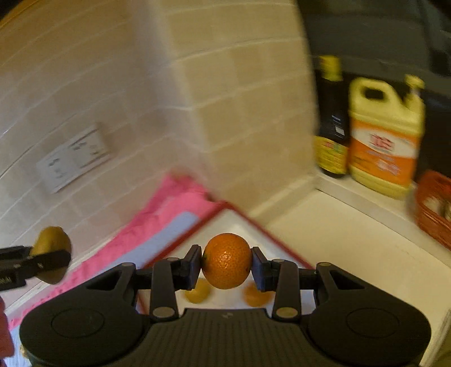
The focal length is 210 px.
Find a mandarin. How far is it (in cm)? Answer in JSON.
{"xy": [226, 260], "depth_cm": 12.0}
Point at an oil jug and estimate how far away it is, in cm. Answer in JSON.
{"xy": [385, 135], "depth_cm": 28.1}
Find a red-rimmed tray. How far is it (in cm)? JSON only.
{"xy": [225, 217], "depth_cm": 38.4}
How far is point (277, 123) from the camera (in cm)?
36.6
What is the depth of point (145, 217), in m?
0.503
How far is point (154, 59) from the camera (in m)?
0.288
